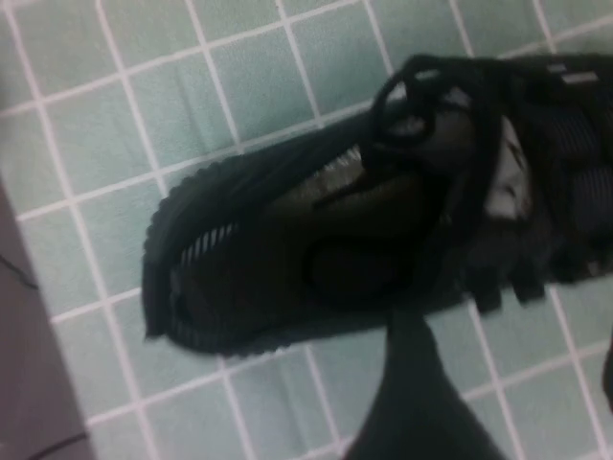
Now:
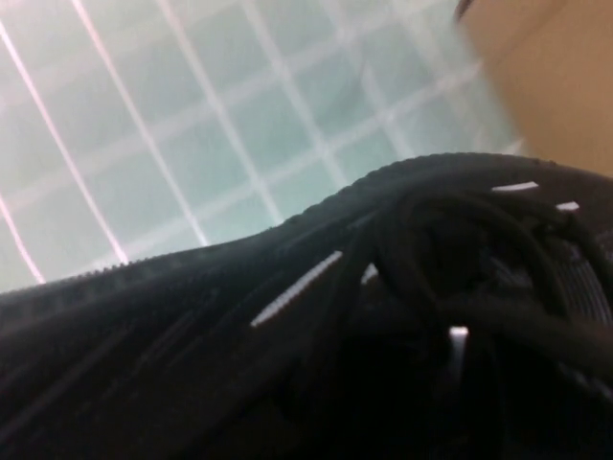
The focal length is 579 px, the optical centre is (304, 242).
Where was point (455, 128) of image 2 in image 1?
out of view
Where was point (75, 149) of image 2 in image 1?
out of view
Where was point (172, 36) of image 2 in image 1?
out of view
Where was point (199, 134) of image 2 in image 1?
out of view
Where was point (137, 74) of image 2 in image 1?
out of view
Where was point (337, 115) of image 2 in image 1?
out of view
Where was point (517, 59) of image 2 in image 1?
out of view
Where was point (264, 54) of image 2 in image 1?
out of view
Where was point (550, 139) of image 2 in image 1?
out of view
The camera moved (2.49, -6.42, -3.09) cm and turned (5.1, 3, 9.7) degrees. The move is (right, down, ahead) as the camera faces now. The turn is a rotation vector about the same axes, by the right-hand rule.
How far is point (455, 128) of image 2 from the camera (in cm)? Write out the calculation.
Match in image 1: out of view, so can't triangulate
Depth ≈ 33.7 cm
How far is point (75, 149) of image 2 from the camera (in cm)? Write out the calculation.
Match in image 1: out of view, so can't triangulate
Depth ≈ 31.7 cm
